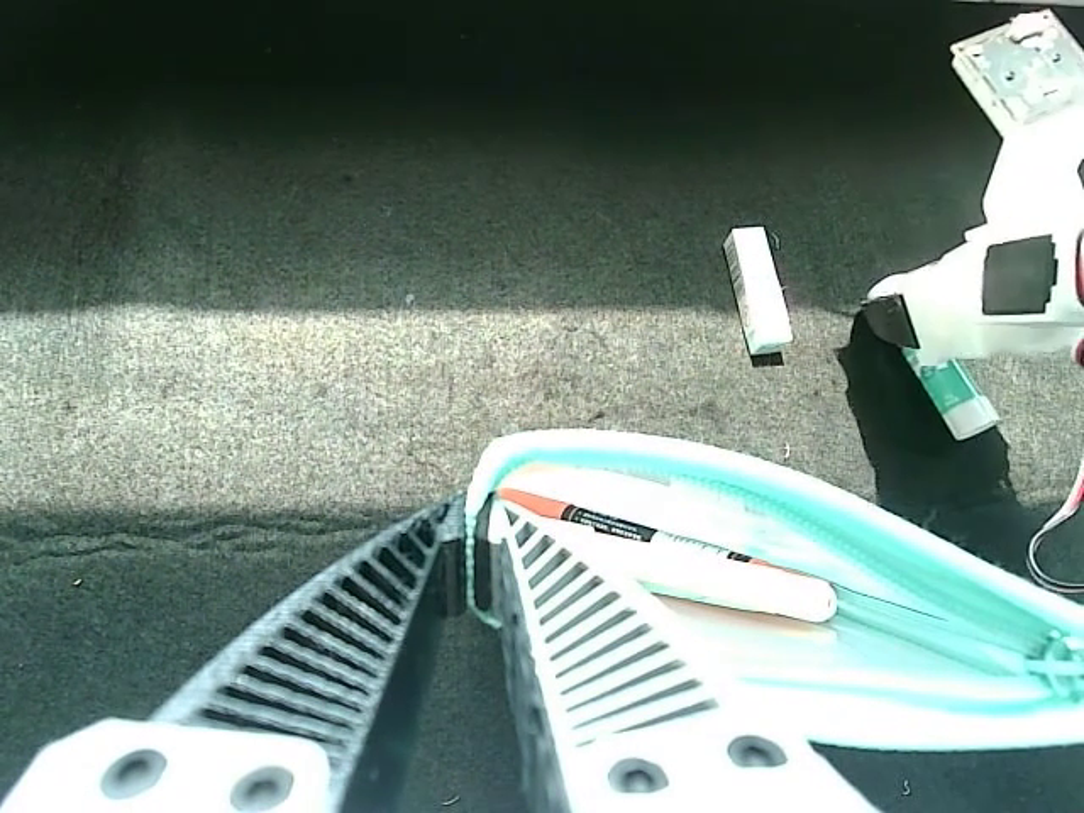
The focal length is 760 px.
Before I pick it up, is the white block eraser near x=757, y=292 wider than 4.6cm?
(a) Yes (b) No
b
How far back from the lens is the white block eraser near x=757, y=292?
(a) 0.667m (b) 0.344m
b
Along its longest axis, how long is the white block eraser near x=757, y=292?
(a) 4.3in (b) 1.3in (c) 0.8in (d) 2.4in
d
